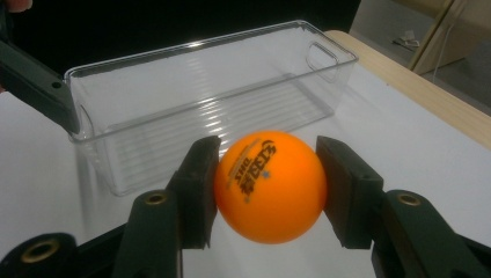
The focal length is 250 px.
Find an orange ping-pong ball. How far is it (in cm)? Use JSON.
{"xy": [269, 185], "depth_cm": 7.4}
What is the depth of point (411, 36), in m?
1.940
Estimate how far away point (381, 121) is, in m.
0.297
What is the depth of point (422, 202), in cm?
6.4
